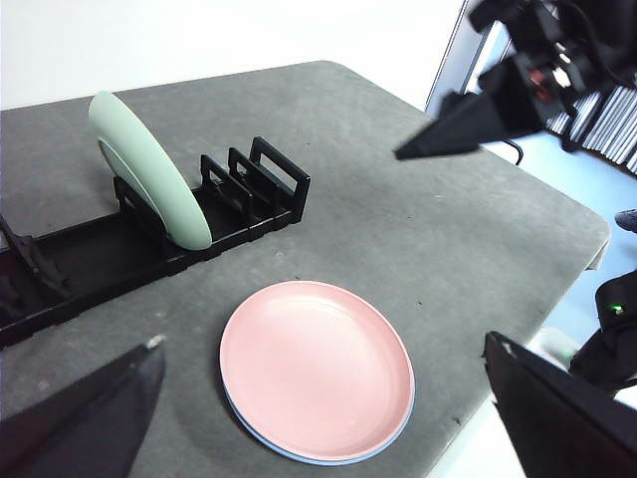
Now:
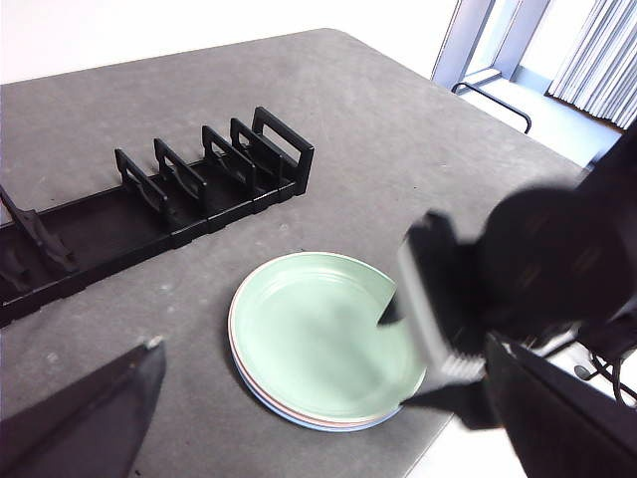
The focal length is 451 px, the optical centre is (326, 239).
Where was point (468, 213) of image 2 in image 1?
[460, 243]
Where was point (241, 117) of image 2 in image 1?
[239, 146]
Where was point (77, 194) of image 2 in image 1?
[74, 220]
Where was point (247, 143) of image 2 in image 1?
[244, 172]
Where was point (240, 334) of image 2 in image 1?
[231, 364]
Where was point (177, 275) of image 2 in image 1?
[171, 302]
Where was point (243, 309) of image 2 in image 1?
[235, 338]
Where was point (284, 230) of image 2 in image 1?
[278, 258]
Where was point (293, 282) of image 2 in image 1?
[286, 310]
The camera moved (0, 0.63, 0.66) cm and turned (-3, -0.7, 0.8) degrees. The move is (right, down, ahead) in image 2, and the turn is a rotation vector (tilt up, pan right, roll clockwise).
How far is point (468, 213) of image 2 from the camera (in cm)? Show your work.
In image 1: (460, 243)
Lens distortion: small
Without the rotation = (460, 243) rotated by (3, 0.7, -0.8) degrees = (466, 217)
Disparity in y = 217 - 213 = 4 px, too small to triangulate
Depth by eye ≈ 71.5 cm
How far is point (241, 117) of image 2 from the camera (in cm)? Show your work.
In image 1: (239, 146)
Lens distortion: small
Without the rotation = (239, 146) rotated by (3, 0.7, -0.8) degrees = (242, 123)
Disparity in y = 123 - 117 = 6 px, too small to triangulate
Depth by eye ≈ 78.0 cm
